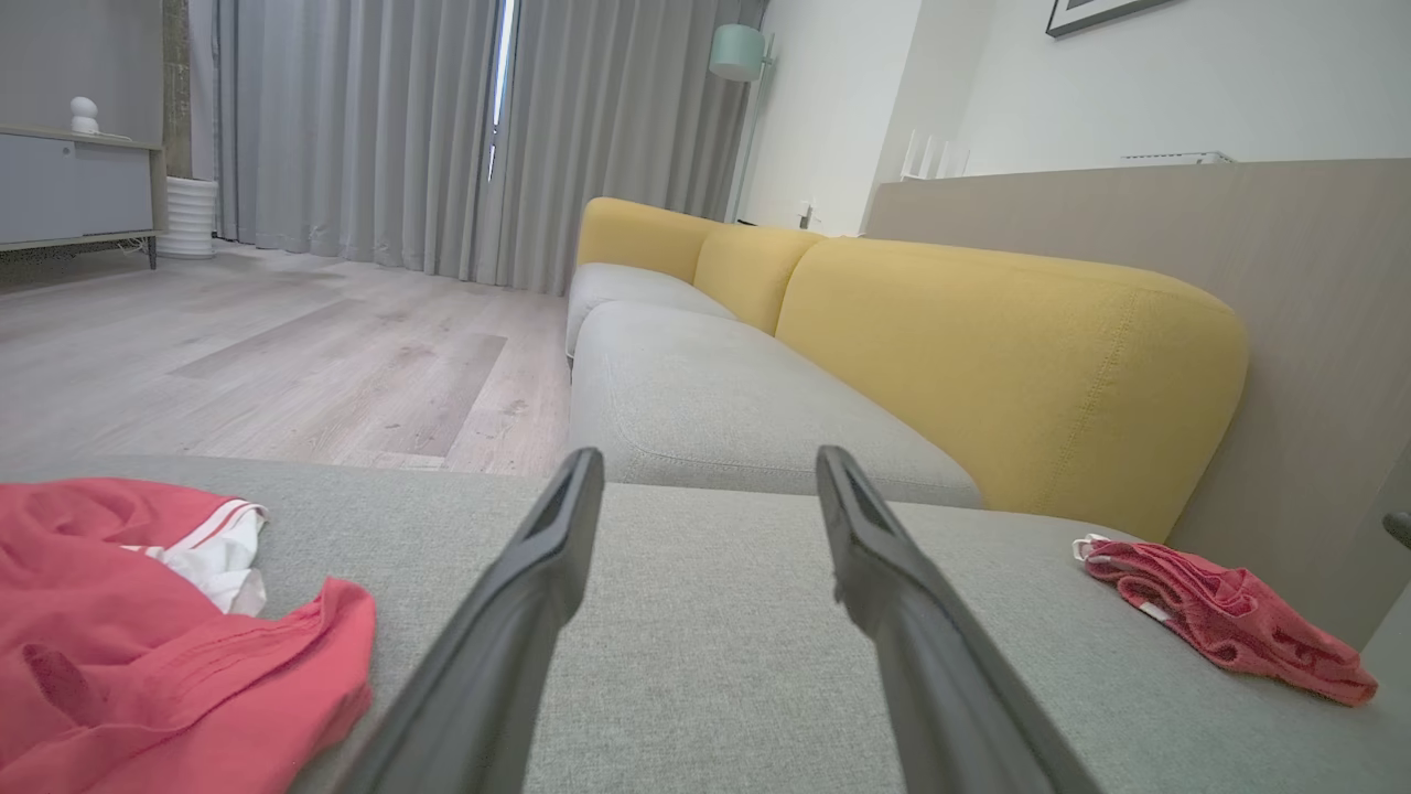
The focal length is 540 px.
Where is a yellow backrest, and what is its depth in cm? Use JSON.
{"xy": [1055, 365], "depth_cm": 75.9}
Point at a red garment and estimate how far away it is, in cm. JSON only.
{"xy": [1213, 602], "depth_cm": 36.8}
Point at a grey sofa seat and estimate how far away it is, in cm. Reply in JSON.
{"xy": [708, 409], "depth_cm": 74.2}
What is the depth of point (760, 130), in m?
3.091
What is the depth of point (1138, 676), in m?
0.333
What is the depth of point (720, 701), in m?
0.248
